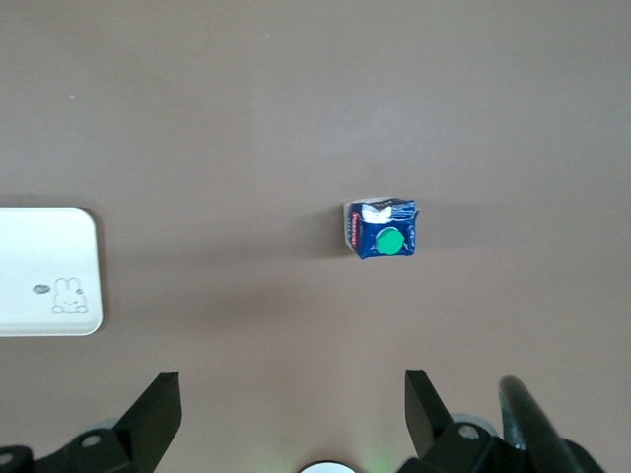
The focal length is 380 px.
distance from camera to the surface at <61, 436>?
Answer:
689 millimetres
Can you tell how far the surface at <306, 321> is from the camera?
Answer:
664 millimetres
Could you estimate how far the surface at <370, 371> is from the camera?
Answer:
680 millimetres
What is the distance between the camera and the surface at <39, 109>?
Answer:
604 millimetres
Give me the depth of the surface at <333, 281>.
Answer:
654 millimetres
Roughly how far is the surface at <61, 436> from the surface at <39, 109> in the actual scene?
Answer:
573 millimetres
